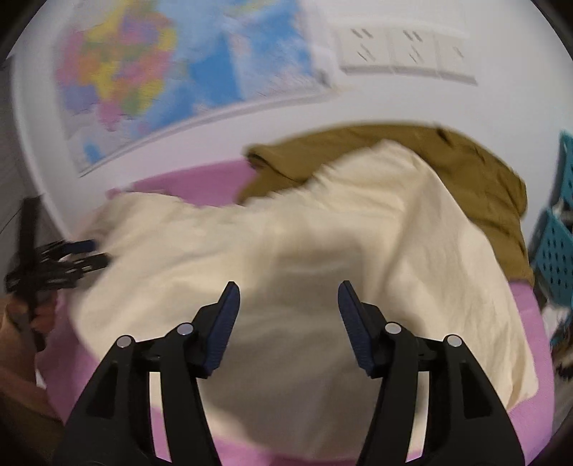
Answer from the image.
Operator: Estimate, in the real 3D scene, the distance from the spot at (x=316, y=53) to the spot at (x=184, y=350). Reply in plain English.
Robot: The Euclidean distance from the spot at (x=316, y=53) to the spot at (x=184, y=350) measures 41.3 centimetres.
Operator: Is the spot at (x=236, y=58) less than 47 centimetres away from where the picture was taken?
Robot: yes
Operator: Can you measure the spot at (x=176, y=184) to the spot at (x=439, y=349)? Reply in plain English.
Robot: distance from the spot at (x=176, y=184) to the spot at (x=439, y=349) is roughly 46.3 centimetres
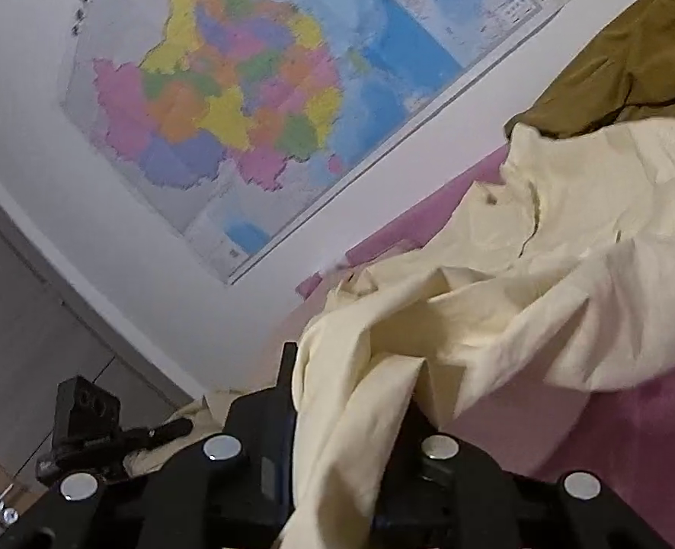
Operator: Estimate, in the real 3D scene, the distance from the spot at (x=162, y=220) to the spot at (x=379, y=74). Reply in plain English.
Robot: The Euclidean distance from the spot at (x=162, y=220) to the spot at (x=379, y=74) measures 68.6 centimetres.
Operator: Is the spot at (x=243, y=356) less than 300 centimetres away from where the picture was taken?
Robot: yes
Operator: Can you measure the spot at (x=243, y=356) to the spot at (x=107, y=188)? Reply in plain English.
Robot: distance from the spot at (x=243, y=356) to the spot at (x=107, y=188) is roughly 61.3 centimetres
